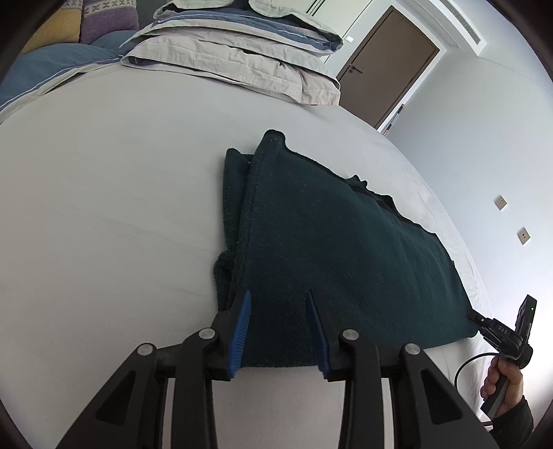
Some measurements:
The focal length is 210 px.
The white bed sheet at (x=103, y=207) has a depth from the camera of 13 cm.
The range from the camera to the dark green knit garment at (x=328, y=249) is 20 cm.
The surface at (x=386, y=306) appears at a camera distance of 18 cm.
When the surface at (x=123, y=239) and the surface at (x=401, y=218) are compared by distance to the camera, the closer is the surface at (x=123, y=239).
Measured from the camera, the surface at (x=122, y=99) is 24 cm away.
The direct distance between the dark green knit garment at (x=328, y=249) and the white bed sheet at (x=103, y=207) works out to 21 cm.
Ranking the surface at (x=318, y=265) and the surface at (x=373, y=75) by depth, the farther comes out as the surface at (x=373, y=75).
